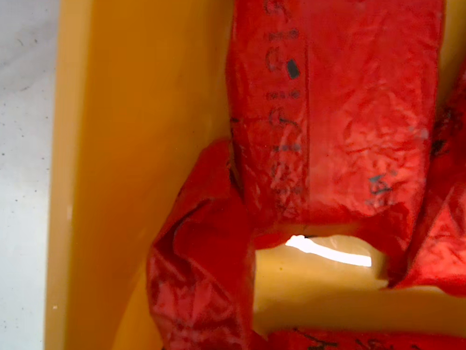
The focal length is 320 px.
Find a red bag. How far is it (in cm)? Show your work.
Position in the image: (337, 20)
Opposite edges: (226, 74), (436, 78)
Apparent size = √((436 - 226)² + (78 - 74)²) = 210 px
Actual size ≈ 5.7 cm
Distance = focal length · actual size / apparent size = 320 · 5.7 / 210 = 8.7 cm
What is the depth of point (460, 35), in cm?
9.8
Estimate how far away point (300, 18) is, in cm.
8.5
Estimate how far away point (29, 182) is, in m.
0.136
